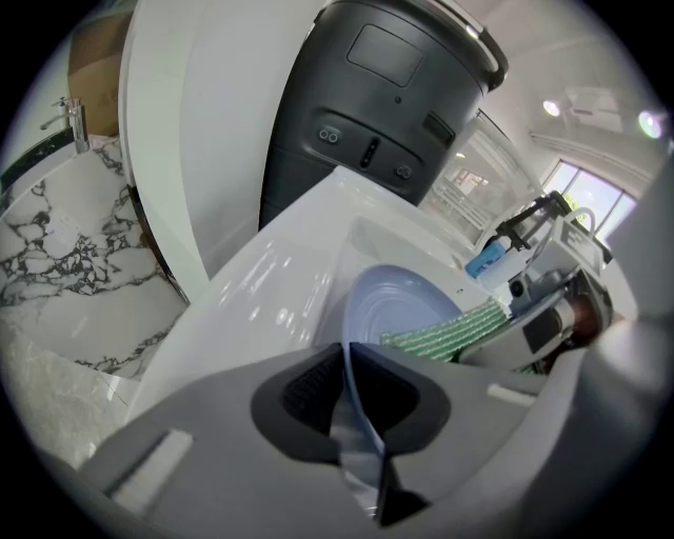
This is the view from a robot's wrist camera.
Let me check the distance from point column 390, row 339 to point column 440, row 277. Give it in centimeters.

23.7 centimeters

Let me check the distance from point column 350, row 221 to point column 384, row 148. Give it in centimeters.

31.1 centimeters

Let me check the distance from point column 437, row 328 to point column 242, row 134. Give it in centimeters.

42.0 centimeters

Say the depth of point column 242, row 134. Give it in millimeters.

220 millimeters

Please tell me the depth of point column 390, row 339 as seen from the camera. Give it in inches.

4.6 inches

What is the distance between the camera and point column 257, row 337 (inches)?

2.9 inches

